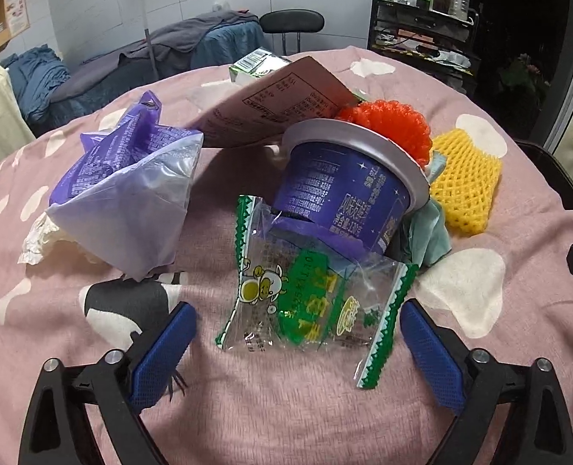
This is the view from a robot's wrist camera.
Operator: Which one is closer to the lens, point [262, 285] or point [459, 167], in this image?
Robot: point [262, 285]
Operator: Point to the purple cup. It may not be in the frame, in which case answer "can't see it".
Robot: [348, 187]
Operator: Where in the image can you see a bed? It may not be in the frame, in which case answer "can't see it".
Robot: [297, 424]
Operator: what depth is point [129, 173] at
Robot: 3.8in
